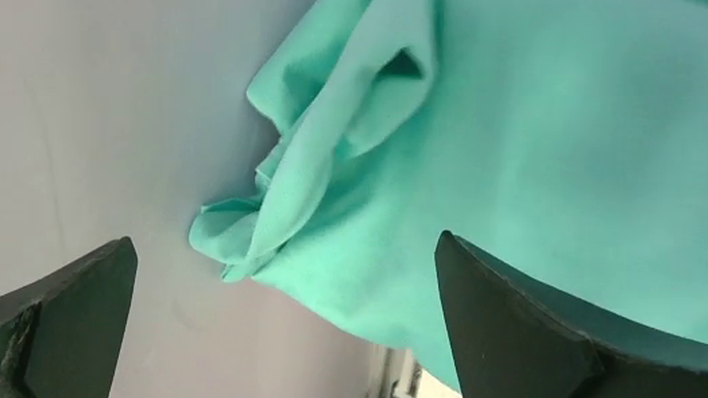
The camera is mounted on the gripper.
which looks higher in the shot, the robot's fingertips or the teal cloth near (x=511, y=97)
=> the teal cloth near (x=511, y=97)
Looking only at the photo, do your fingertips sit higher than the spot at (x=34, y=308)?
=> yes
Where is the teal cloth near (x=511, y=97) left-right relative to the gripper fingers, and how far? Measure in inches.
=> 3.1in right
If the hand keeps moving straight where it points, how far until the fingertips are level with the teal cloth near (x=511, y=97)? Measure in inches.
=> 2.3in
